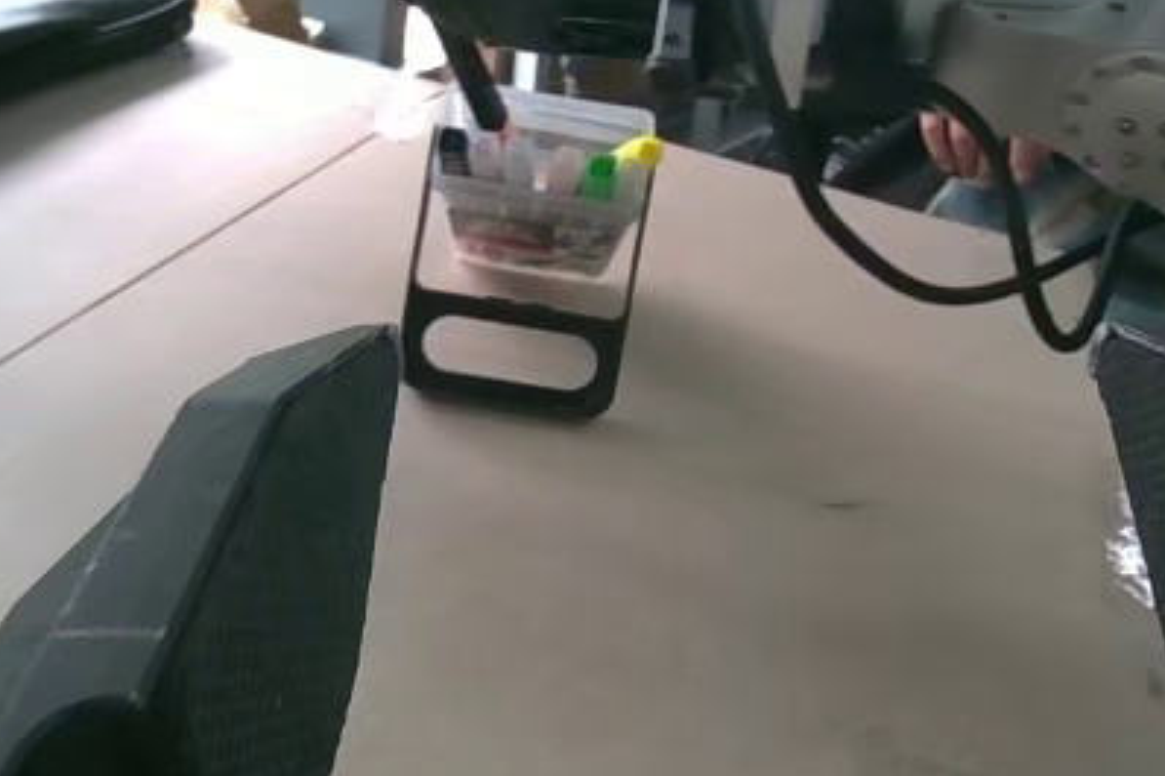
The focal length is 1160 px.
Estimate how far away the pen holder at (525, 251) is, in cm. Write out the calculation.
Real size ~ 8.0 cm
Edge pixels: (417, 233), (636, 270)
Size in the image = sqrt((636 - 417)**2 + (270 - 233)**2) = 222 px
Distance from the camera = focal length * real size / size in the image = 1160 * 8.0 / 222 = 41.8 cm
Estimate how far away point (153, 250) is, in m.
0.460
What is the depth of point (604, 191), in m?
0.364
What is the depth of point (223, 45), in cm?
68.0
